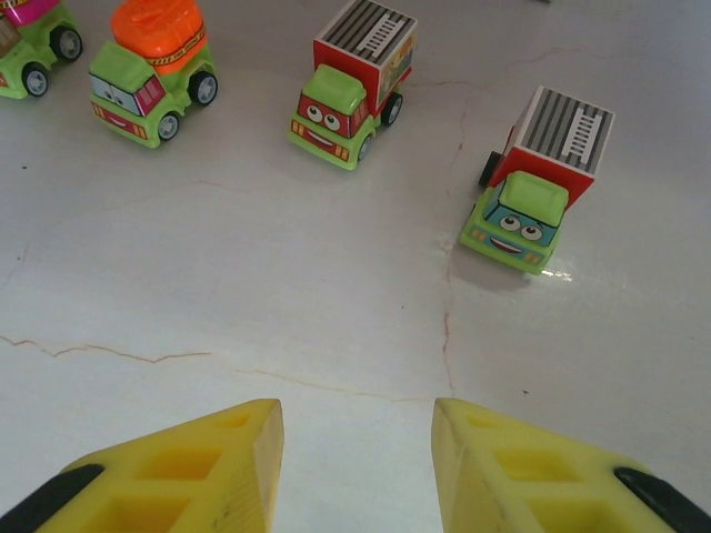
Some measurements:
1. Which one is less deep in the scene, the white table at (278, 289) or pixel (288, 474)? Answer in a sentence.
Pixel (288, 474) is closer to the camera.
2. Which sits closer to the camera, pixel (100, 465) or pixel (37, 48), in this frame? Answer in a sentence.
The nearer one is pixel (100, 465).
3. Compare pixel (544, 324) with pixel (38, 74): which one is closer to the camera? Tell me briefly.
Pixel (544, 324), I think.
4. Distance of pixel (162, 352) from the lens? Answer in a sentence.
I'd say 13.9 centimetres.
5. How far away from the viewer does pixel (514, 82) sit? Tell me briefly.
Estimated at 19.1 centimetres.
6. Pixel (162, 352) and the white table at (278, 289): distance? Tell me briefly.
About 4.2 centimetres, straight-line.
